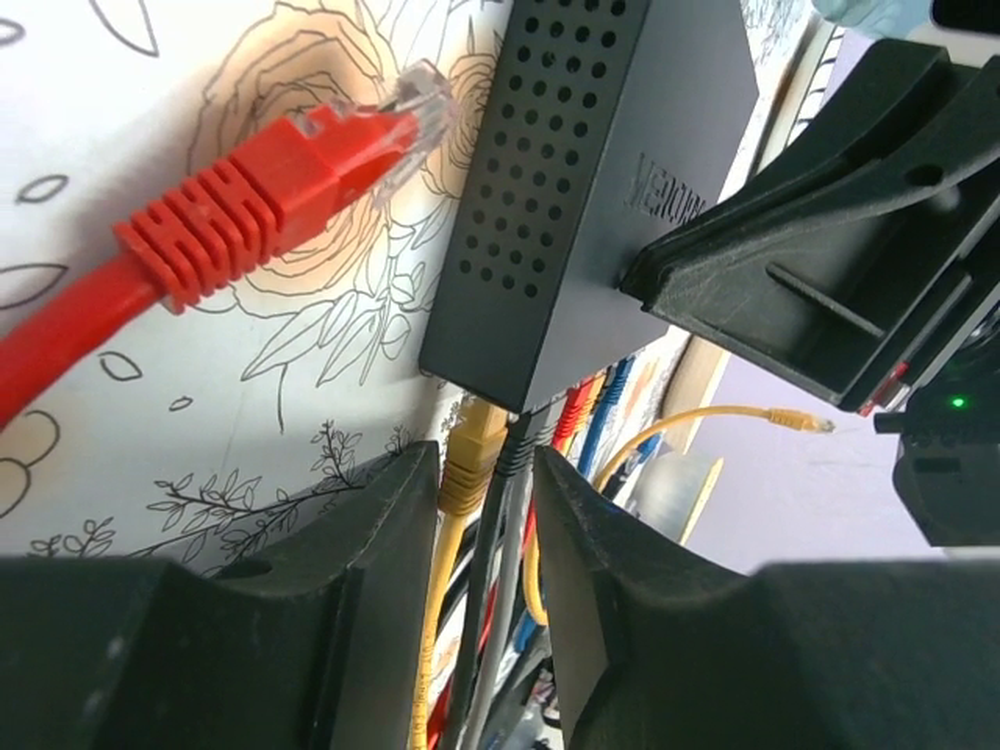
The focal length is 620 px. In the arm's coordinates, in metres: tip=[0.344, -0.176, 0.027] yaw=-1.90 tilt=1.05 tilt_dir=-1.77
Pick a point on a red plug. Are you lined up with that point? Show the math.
Red plug: pixel (269, 196)
Spot straight below the gripper: (481, 454)
Error right in the image ≈ -0.042 m
Error up in the image ≈ 0.086 m
Image right, in the arm's axes = (cos(yaw), sin(yaw)) = (cos(-1.90), sin(-1.90)) = (-0.323, -0.946)
Image up, in the arm's axes = (-sin(yaw), cos(yaw)) = (0.946, -0.323)
Move = error right · image right + error up · image up = -0.042 · (-0.323, -0.946) + 0.086 · (0.946, -0.323) = (0.095, 0.012) m
Goal = tip + move = (0.344, -0.176) + (0.095, 0.012) = (0.439, -0.164) m
Length of the move = √(0.095² + 0.012²) = 0.096 m
Lined up (within 0.02 m)? 0.096 ≥ 0.02, so no
